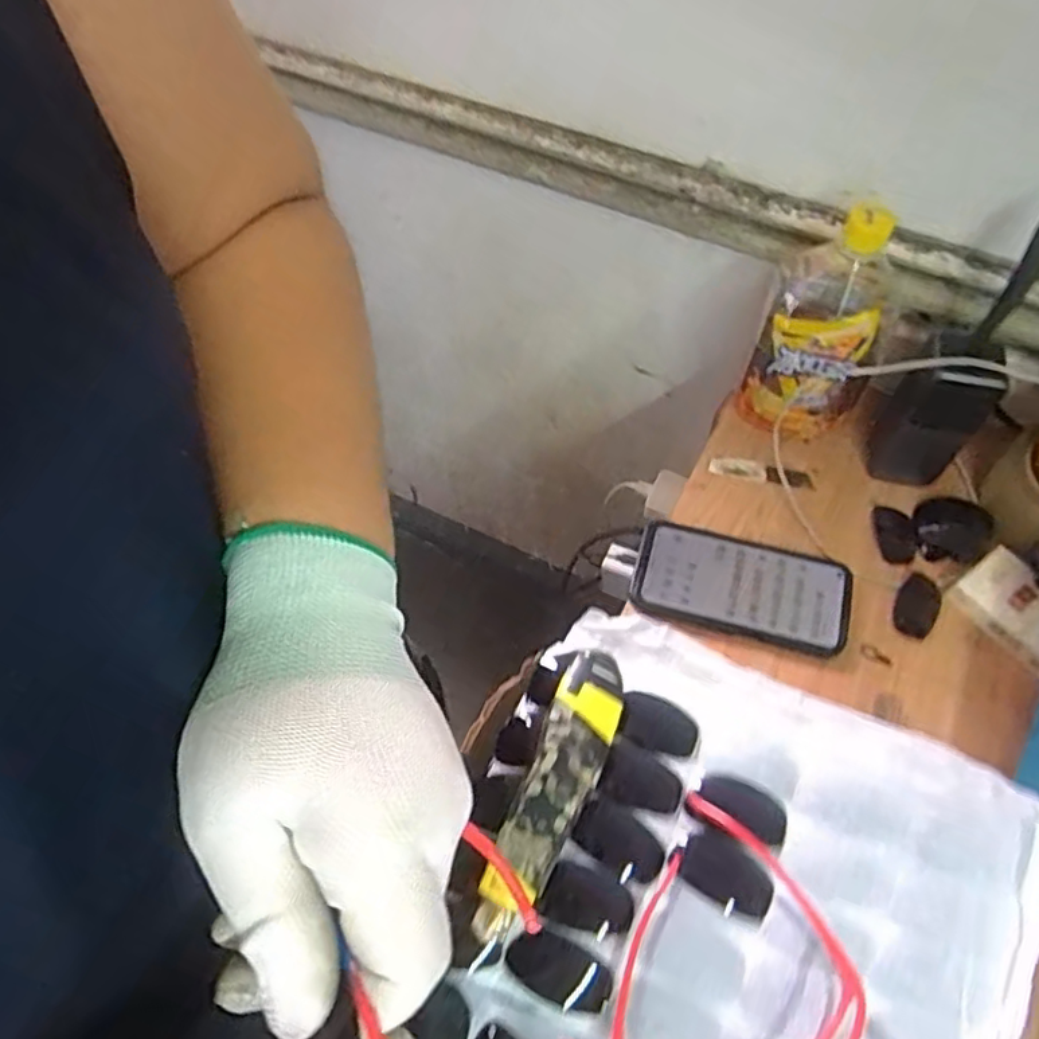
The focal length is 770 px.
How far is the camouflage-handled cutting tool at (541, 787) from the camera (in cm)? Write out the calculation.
Edge pixels: (609, 659), (488, 948)
Actual size across the line of sight ≈ 17.1 cm
Size in pixels = sqrt((609 - 488)^2 + (948 - 659)^2) = 313 px
Distance from the camera = focal length * actual size / size in pixels = 770 * 17.1 / 313 = 42.1 cm
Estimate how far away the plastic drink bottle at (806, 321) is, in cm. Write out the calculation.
Edge pixels: (866, 204), (784, 433)
Actual size across the line of sight ≈ 19.0 cm
Size in pixels = sqrt((866 - 784)^2 + (433 - 204)^2) = 243 px
Distance from the camera = focal length * actual size / size in pixels = 770 * 19.0 / 243 = 60.2 cm
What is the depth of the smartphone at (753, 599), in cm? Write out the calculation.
Edge pixels: (636, 563), (850, 616)
Actual size across the line of sight ≈ 17.0 cm
Size in pixels = sqrt((850 - 636)^2 + (616 - 563)^2) = 220 px
Distance from the camera = focal length * actual size / size in pixels = 770 * 17.0 / 220 = 59.5 cm
